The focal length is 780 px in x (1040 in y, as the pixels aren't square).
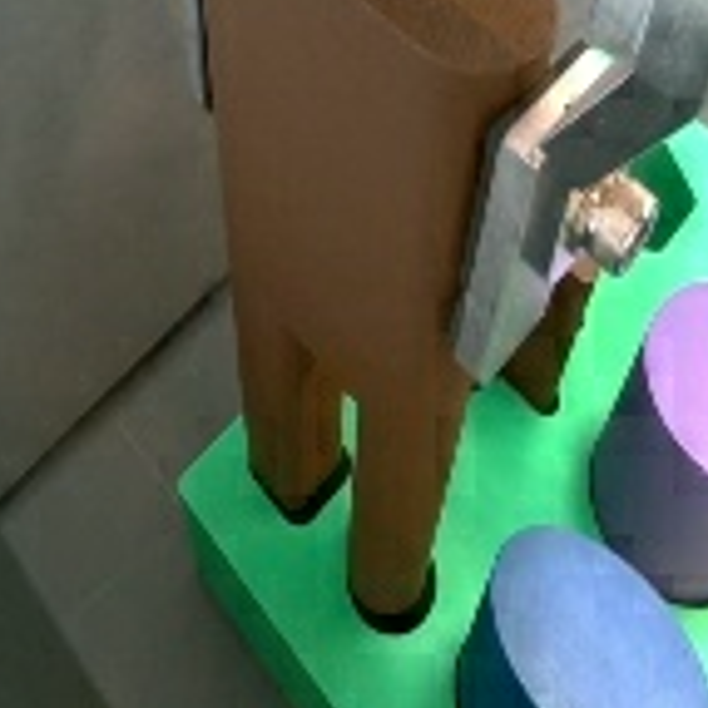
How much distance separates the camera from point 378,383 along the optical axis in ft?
0.530

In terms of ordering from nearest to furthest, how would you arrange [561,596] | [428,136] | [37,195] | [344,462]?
[428,136], [561,596], [344,462], [37,195]

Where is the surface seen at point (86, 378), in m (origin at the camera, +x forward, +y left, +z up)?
(0.301, 0.106, -0.007)

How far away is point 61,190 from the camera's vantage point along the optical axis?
290 mm

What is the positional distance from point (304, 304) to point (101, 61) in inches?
6.81

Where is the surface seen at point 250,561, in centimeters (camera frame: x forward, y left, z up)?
(23.1, 3.1, -4.7)

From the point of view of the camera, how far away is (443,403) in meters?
0.160

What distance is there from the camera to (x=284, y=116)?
14.0 centimetres

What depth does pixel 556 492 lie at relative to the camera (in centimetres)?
24.6

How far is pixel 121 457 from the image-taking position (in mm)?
299

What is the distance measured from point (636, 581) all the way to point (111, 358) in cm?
20.8

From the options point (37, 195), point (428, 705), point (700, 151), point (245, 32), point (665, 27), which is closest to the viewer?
point (665, 27)

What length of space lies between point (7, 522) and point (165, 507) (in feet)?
0.197

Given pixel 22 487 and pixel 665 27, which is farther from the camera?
pixel 22 487

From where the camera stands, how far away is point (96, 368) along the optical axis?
303 mm

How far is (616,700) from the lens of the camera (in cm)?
16.9

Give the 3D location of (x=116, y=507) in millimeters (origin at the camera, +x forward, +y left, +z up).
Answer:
(290, 90, -44)

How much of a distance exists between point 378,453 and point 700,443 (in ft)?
0.271

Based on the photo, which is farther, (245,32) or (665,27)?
(245,32)

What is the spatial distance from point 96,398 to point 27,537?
48mm

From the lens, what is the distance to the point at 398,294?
5.50 inches

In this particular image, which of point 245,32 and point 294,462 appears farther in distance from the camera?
point 294,462
